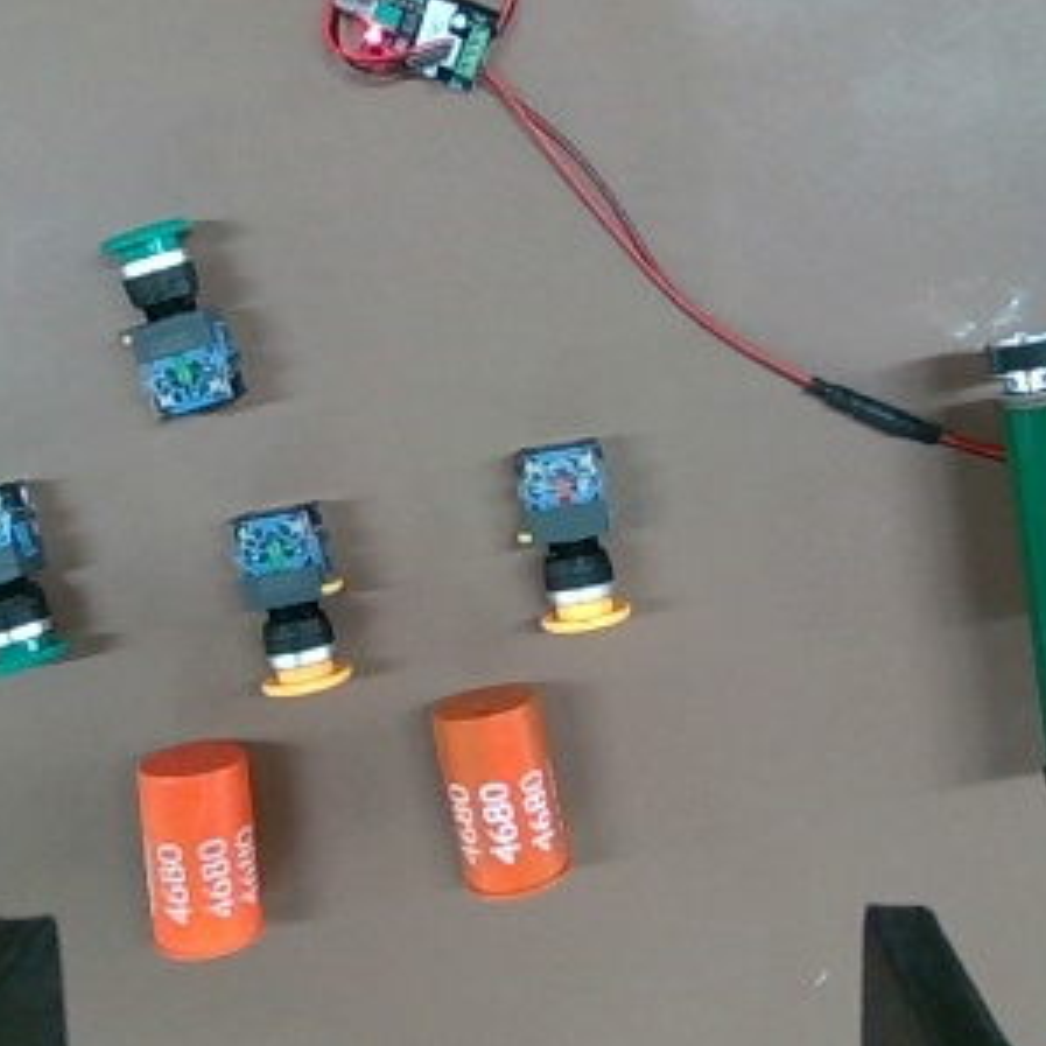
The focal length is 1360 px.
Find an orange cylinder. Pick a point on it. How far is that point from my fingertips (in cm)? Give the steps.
Where the fingertips would meet: at (471, 944), depth ~ 16.4 cm
Orange cylinder: at (495, 757), depth ~ 55.7 cm
Ahead = object depth - fingertip depth = 55.7 - 16.4 = 39.3 cm
Right of the fingertips ~ -1.5 cm
Down from the fingertips ~ 7.1 cm
Straight-line distance = sqrt(ahead**2 + right**2 + down**2) = sqrt(39.3**2 + (-1.5)**2 + 7.1**2) = 40.0 cm
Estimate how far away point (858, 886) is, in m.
0.605
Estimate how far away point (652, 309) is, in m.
0.576
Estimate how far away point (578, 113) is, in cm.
56.6
